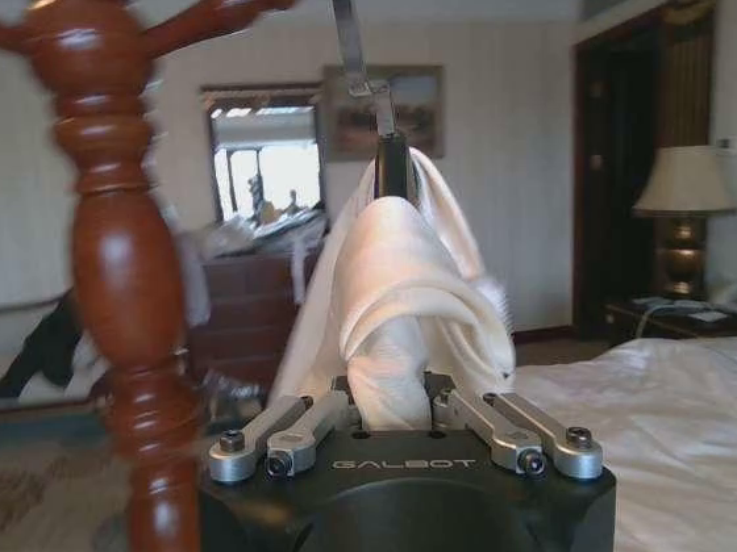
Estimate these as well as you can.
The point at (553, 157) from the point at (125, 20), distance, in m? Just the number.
3.758
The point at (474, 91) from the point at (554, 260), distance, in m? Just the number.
1.364
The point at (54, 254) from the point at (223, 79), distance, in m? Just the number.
1.505
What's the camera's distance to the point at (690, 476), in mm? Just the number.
1086
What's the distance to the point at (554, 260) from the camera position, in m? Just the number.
3.854
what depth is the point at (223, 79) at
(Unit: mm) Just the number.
3180
